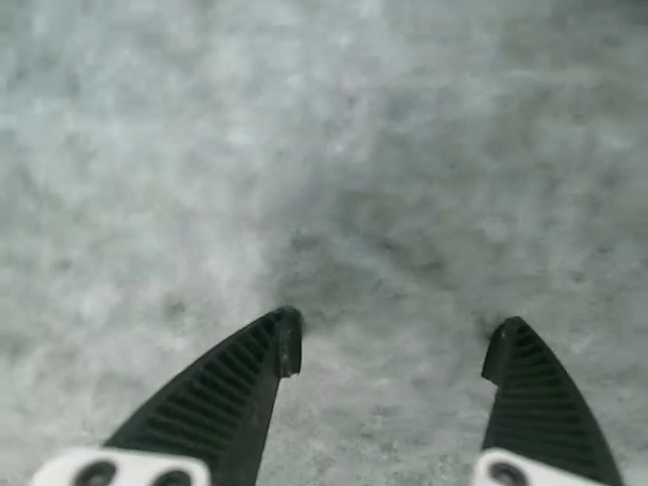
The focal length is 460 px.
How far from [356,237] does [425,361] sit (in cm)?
4.1

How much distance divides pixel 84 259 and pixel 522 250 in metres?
0.111

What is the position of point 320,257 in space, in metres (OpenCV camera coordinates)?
(-0.003, 0.004, 0.116)

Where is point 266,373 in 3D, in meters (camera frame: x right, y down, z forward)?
(-0.015, 0.029, 0.103)

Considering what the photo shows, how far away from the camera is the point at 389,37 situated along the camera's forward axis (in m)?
0.099

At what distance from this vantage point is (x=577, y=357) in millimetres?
125

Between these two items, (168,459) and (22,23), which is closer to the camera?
(168,459)

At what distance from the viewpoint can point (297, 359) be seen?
0.119 metres

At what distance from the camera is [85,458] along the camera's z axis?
7.3 cm

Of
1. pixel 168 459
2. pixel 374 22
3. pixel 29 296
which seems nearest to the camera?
pixel 168 459

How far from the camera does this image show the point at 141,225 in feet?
0.372

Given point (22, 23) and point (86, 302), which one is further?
point (86, 302)

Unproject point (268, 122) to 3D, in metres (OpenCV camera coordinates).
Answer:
(-0.015, -0.028, 0.105)

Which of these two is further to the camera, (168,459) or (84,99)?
(84,99)

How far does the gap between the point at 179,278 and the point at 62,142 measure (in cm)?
4.2

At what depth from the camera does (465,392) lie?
0.424 ft

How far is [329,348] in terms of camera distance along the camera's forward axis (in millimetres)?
125

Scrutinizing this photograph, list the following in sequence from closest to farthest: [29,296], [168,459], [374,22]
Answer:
[168,459] → [374,22] → [29,296]

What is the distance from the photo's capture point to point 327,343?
0.408ft

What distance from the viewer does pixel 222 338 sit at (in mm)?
124

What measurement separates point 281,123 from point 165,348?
0.069 m

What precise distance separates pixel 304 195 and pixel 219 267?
0.096 ft
